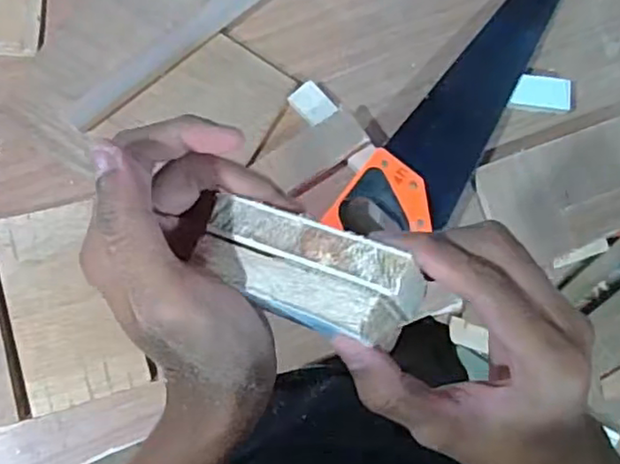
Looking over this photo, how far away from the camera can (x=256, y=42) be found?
71.6 cm

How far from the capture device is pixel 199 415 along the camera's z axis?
0.863ft

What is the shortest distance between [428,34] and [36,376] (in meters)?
0.563

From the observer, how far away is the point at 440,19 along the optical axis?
2.403 feet

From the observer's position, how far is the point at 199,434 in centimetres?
26.5

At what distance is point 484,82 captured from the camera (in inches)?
27.78

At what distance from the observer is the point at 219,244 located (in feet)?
0.836

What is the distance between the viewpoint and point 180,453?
0.268 metres

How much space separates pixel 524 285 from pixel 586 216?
53.1cm

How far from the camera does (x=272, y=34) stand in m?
0.721

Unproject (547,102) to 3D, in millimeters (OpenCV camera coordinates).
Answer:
(280, -150, 711)

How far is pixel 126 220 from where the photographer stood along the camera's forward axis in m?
0.225

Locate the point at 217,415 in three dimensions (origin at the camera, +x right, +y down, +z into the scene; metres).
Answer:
(-0.037, 0.076, 0.259)

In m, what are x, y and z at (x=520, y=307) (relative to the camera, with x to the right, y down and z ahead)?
(0.079, 0.028, 0.223)

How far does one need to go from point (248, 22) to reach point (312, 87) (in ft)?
0.343
